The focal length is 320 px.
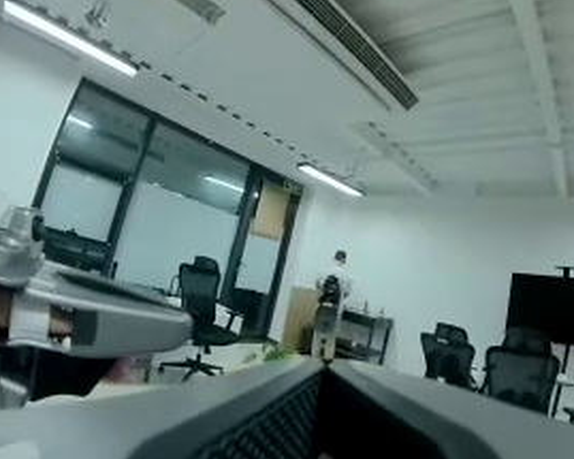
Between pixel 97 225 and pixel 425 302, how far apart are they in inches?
153.98

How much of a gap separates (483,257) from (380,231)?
56.05 inches

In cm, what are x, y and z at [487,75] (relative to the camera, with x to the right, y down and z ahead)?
(160.0, -120.4, 208.8)

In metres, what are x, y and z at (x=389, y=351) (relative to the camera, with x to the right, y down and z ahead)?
(1.240, 1.561, 3.896)

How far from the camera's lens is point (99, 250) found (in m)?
3.408

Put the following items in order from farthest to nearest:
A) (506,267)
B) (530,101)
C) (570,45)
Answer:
(506,267) → (530,101) → (570,45)

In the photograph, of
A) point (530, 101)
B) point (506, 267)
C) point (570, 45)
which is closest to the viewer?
point (570, 45)

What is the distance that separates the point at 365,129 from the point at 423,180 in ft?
4.127

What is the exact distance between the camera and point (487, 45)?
1.834 metres

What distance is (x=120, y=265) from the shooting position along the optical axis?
11.637 ft

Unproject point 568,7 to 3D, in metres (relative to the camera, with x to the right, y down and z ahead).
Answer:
(1.749, -1.344, 1.254)

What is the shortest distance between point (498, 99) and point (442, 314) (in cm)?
257.8

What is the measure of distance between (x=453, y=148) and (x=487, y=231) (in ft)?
3.958

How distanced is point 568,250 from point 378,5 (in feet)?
11.042

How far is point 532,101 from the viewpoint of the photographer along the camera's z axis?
213.4cm

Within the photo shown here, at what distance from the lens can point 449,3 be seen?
1636 millimetres

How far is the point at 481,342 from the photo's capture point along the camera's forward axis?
129.73 inches

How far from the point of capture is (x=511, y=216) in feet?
11.202

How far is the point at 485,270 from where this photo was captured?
3.463m

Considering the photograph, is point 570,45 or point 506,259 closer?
point 570,45

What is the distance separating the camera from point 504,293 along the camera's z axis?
326.5 cm

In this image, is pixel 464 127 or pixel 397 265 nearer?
pixel 464 127
